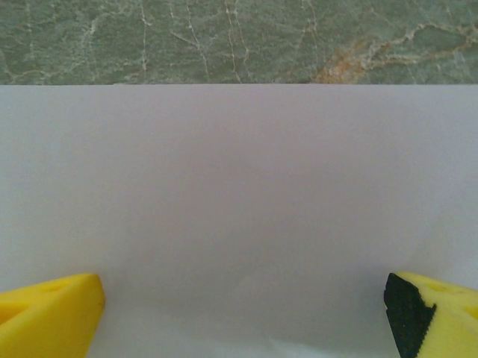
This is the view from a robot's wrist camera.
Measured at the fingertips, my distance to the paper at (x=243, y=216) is 2 cm.
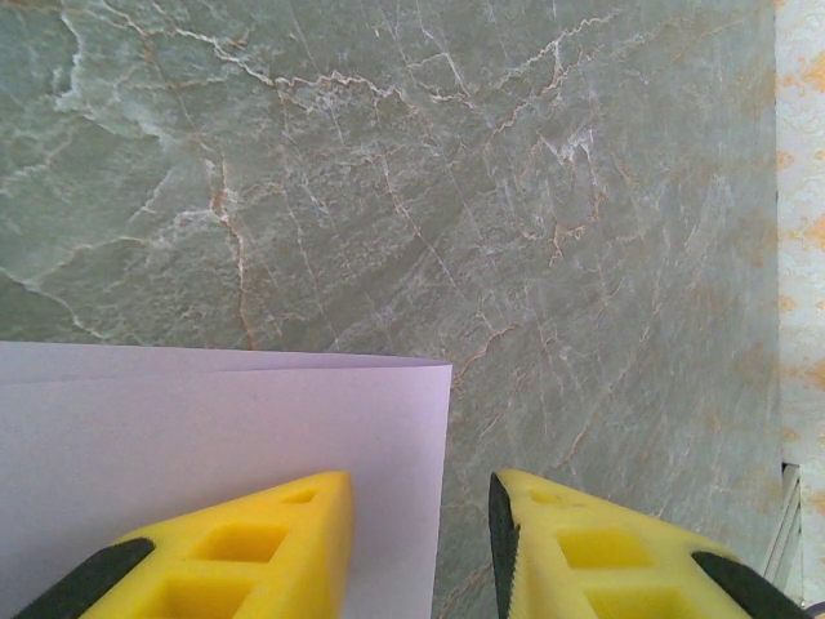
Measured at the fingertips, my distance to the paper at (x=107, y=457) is 5 cm.
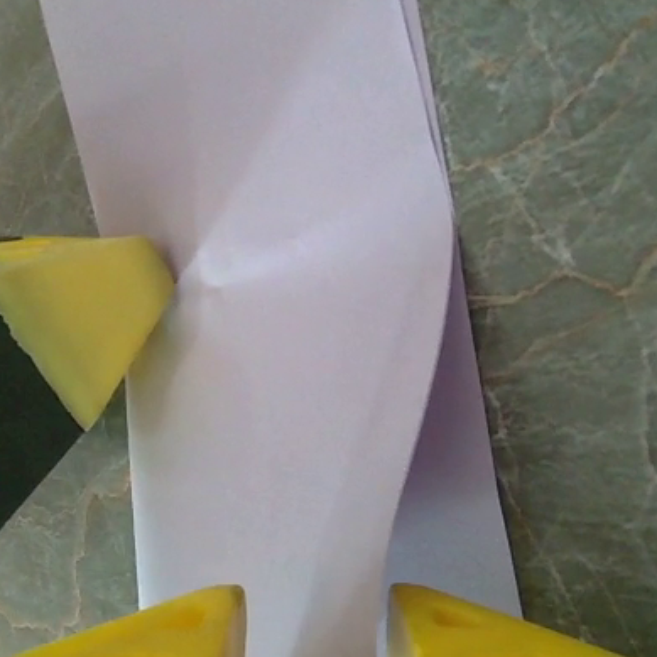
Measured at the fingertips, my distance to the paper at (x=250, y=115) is 9 cm.
